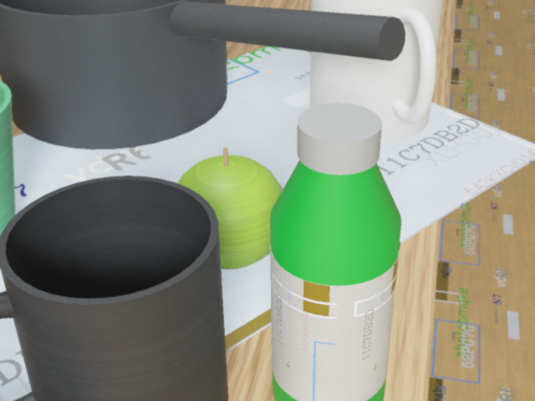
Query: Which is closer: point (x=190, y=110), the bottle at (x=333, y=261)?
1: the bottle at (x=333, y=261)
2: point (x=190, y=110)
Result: 1: the bottle at (x=333, y=261)
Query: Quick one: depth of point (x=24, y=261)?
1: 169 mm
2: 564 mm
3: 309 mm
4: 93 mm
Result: 3: 309 mm
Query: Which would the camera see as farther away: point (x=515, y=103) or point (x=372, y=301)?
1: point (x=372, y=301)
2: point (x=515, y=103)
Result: 2: point (x=515, y=103)
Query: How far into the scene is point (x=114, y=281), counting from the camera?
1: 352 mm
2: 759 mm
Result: 1: 352 mm
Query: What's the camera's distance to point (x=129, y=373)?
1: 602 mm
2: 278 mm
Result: 2: 278 mm
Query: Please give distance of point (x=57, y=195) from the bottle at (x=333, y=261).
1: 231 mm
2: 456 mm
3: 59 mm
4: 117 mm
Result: 4: 117 mm
